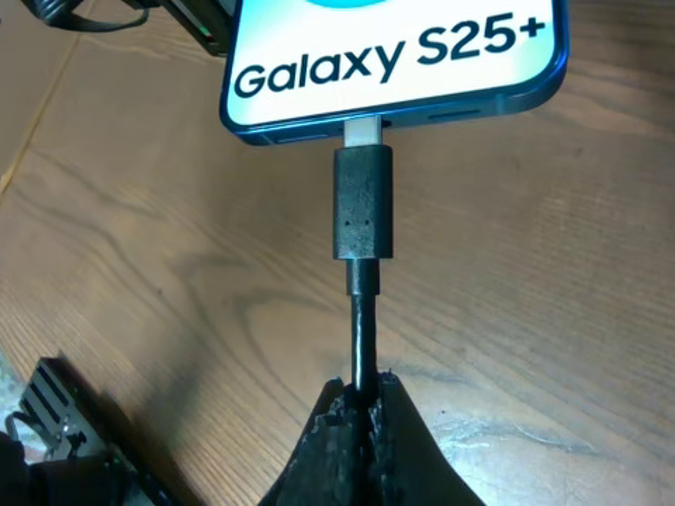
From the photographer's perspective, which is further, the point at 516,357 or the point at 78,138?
the point at 78,138

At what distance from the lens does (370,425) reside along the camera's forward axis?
0.077 m

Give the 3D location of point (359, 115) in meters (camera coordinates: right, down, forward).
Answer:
(0.005, -0.029, 0.097)

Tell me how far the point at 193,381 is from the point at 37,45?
63.6cm

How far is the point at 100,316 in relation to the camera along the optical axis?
519 millimetres

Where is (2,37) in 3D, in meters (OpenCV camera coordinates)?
(-0.503, -0.324, 0.691)

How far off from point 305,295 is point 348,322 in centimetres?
4.6

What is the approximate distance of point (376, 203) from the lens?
95 millimetres

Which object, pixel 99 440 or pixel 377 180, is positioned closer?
pixel 377 180

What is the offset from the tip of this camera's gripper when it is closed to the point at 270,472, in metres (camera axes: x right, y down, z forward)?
(-0.053, 0.133, 0.252)

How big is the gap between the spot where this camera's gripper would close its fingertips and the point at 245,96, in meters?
0.077

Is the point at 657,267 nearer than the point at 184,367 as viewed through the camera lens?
Yes

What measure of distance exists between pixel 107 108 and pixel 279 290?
1.412ft

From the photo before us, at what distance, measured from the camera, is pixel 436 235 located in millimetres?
322

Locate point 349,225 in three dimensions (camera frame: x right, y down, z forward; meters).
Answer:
(0.003, -0.006, 0.097)

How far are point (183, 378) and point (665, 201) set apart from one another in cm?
39.7

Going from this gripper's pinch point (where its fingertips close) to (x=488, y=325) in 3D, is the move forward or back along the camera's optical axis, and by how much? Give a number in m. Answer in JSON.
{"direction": "forward", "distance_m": 0.192}

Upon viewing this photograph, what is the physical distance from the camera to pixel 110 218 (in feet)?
1.834

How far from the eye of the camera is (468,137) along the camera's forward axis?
32.7 cm

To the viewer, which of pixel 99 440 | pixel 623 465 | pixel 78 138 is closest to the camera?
pixel 623 465

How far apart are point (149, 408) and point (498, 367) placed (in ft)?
1.085

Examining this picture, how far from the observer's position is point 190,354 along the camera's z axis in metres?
0.426

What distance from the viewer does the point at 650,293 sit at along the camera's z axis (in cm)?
24.4

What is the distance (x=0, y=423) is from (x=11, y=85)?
590 millimetres

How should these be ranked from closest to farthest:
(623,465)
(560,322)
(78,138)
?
(623,465)
(560,322)
(78,138)

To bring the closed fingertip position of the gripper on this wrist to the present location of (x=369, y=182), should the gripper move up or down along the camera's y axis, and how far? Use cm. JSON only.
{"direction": "up", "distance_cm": 4.9}

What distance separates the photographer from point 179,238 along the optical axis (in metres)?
0.477
